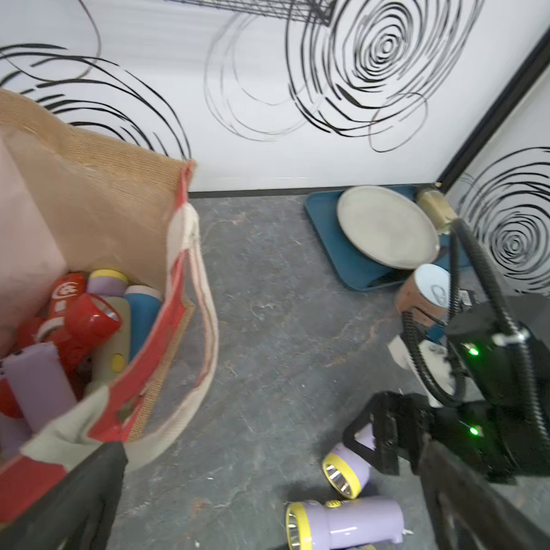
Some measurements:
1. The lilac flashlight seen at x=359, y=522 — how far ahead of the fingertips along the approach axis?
about 11.1 cm
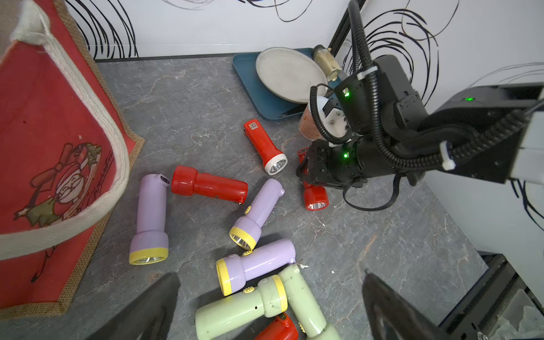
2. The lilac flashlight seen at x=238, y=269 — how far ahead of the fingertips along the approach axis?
about 11.7 cm
